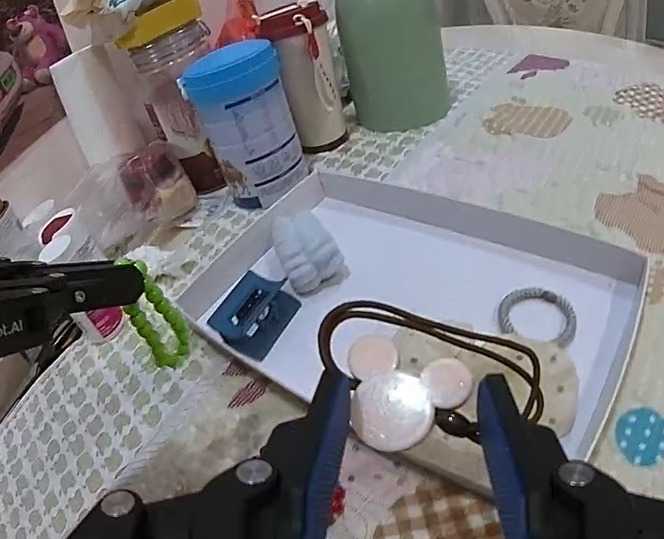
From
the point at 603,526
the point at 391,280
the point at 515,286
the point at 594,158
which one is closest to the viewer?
the point at 603,526

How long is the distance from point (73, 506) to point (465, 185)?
48.1 centimetres

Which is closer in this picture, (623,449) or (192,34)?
(623,449)

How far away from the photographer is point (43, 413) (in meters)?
0.378

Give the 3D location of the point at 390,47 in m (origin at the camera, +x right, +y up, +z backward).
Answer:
(0.063, 0.267, -0.506)

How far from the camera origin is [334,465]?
0.099m

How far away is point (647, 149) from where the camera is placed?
0.426 metres

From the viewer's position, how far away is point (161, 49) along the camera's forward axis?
1.569ft

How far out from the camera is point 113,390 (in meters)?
0.382

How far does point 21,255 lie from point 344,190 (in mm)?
382

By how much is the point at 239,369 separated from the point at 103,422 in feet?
0.465

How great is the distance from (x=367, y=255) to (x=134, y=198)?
307mm

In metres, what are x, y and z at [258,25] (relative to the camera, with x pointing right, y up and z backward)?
(-0.095, 0.283, -0.481)

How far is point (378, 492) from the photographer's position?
0.260m

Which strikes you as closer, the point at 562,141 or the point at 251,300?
the point at 251,300

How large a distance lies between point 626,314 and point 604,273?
43 mm

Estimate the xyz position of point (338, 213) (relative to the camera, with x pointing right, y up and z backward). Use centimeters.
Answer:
(0.6, 5.7, -47.3)

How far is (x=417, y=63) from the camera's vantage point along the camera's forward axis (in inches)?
20.53

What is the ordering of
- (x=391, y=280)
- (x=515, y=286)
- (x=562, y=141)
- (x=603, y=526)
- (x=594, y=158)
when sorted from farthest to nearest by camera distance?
(x=562, y=141)
(x=594, y=158)
(x=391, y=280)
(x=515, y=286)
(x=603, y=526)

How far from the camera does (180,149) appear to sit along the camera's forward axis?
1.817 feet

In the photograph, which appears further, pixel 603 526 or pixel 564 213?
pixel 564 213

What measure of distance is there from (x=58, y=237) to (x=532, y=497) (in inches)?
18.30

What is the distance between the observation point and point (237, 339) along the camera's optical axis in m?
0.354
